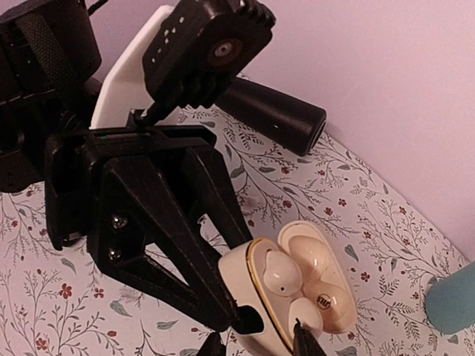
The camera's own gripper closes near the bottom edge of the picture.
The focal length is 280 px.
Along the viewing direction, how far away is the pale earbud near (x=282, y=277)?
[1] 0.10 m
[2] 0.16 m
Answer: [1] 0.10 m
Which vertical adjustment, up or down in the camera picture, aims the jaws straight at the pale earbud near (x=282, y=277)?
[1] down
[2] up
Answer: [2] up
